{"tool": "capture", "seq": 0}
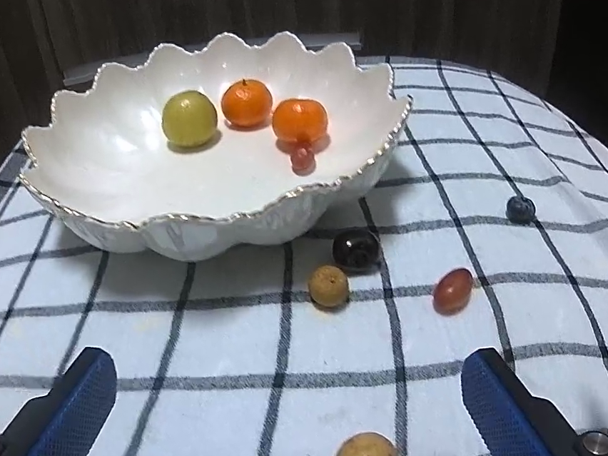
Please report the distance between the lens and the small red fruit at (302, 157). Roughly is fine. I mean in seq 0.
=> 32 cm
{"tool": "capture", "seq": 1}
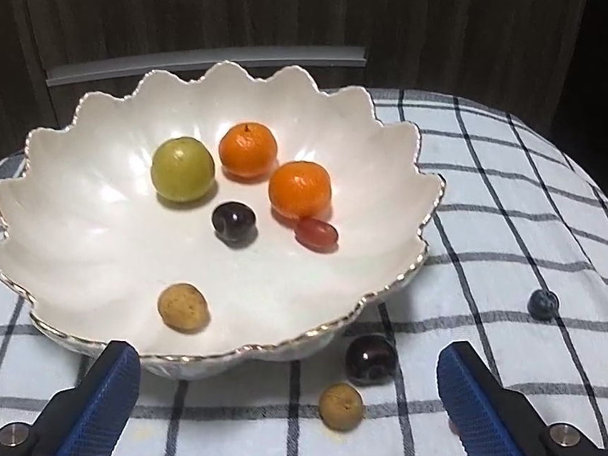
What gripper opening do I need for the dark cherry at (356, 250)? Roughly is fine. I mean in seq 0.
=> 3 cm
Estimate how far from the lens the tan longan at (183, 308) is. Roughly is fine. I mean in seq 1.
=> 23 cm
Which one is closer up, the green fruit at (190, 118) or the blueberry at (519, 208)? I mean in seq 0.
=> the blueberry
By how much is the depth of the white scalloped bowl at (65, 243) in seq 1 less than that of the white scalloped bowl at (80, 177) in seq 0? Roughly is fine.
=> 4 cm
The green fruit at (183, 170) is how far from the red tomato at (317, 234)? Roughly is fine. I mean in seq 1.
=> 10 cm
